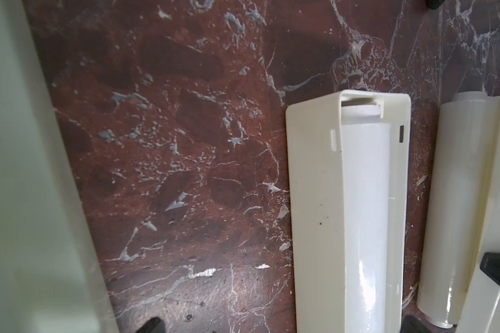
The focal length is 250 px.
Depth estimate for the milky plastic wrap roll at pixel (468, 120), please. (Unit: cm)

33.4 centimetres

How much does the milky plastic wrap roll at pixel (468, 120) measure along its longest side, in cm?

32.2 centimetres

